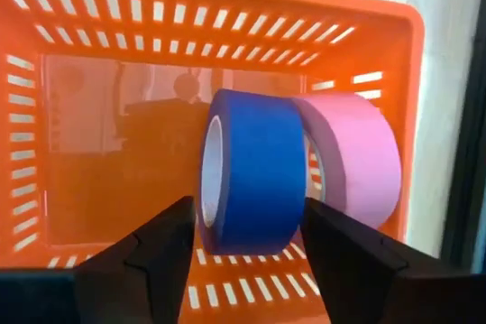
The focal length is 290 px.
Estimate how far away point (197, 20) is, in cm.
9.9
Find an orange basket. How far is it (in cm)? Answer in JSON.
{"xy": [39, 203], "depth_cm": 12.5}
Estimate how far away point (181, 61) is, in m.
0.130
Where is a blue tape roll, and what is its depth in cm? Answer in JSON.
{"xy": [253, 174], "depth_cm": 8.3}
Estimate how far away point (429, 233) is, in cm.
18.4
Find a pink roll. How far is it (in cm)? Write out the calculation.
Location: (347, 129)
Endpoints: (321, 166), (396, 148)
Apparent span = sqrt((396 - 321)^2 + (166 - 148)^2) = 77 px
Actual span ≈ 2.5 cm
Distance from the camera = focal length * actual span / apparent span = 290 * 2.5 / 77 = 9.4 cm
